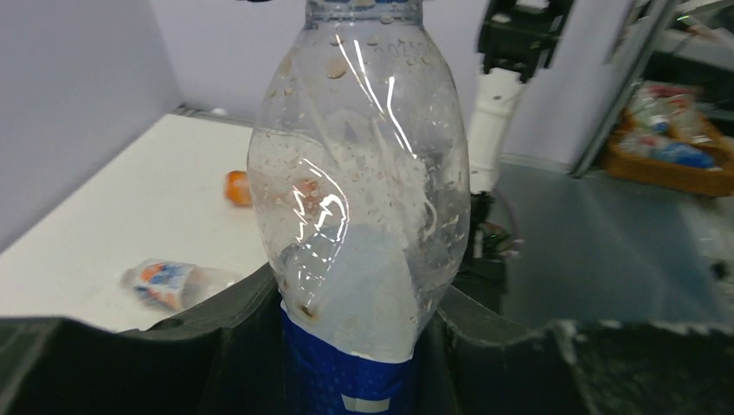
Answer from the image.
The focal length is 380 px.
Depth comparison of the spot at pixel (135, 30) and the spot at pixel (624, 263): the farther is the spot at pixel (135, 30).
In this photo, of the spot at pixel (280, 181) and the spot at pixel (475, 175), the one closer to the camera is the spot at pixel (280, 181).
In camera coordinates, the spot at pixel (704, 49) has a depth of 63 cm.
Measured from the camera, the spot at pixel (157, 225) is 71 cm away.
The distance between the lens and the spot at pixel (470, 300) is 9 cm.
